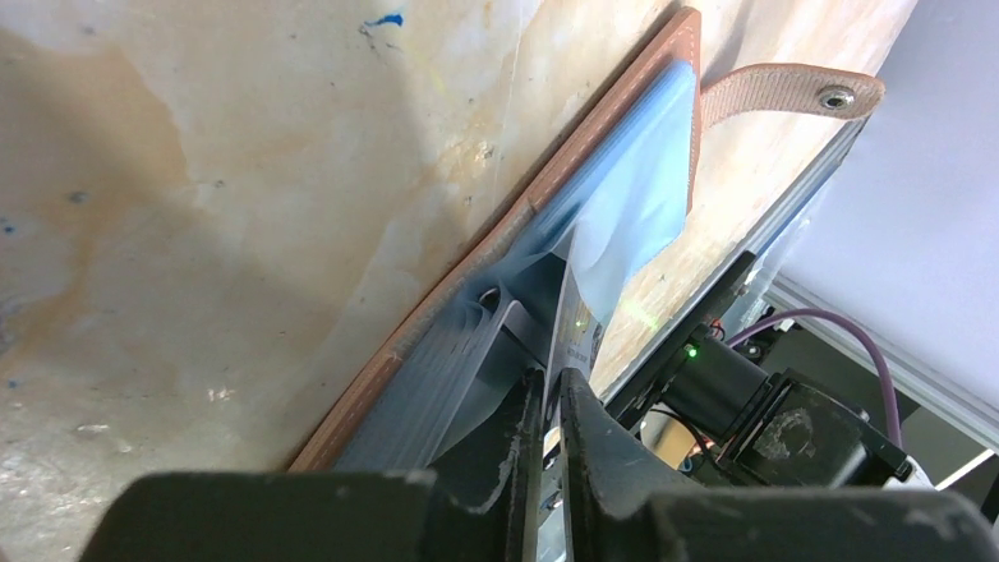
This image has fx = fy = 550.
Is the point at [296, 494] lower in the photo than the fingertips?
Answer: yes
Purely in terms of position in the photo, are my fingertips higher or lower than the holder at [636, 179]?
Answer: lower
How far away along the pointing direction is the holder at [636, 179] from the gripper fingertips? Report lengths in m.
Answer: 0.037 metres
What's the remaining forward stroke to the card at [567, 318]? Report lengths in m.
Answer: 0.010 metres
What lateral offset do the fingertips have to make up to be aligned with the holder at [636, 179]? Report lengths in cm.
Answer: right by 2.3 centimetres
